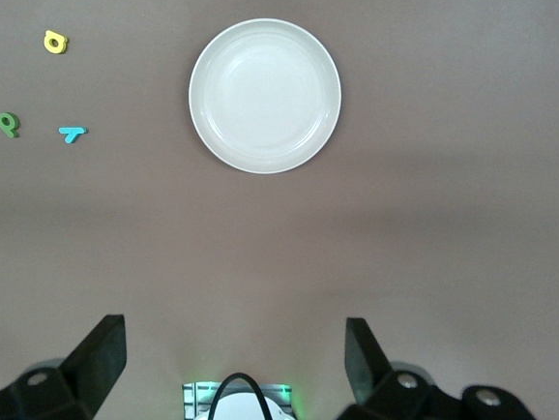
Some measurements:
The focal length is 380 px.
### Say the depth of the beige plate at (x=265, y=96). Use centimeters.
50.5 cm

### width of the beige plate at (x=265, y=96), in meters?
0.198 m

